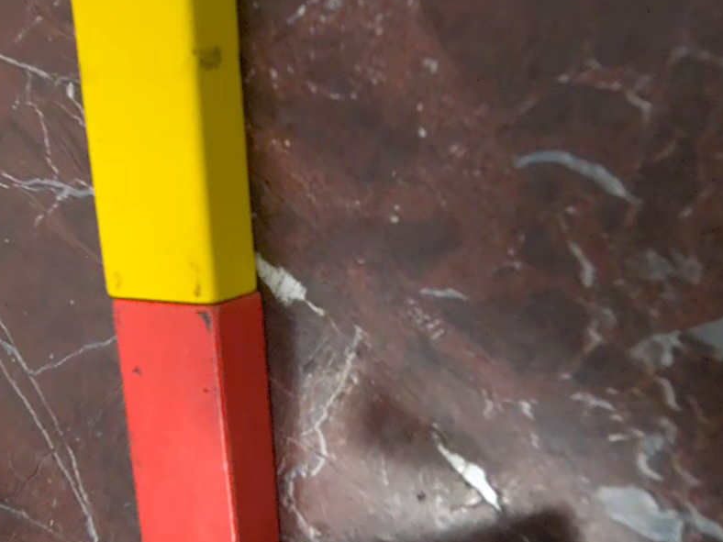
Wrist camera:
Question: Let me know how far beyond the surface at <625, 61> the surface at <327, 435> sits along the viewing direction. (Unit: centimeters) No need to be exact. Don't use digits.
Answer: three centimetres

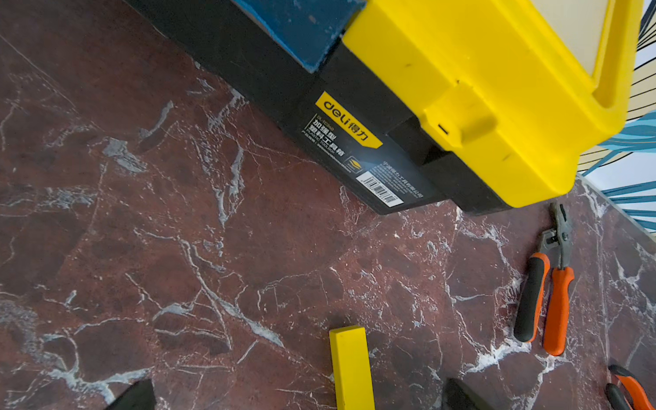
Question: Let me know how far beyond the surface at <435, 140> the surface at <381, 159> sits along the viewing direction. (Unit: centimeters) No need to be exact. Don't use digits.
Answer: six centimetres

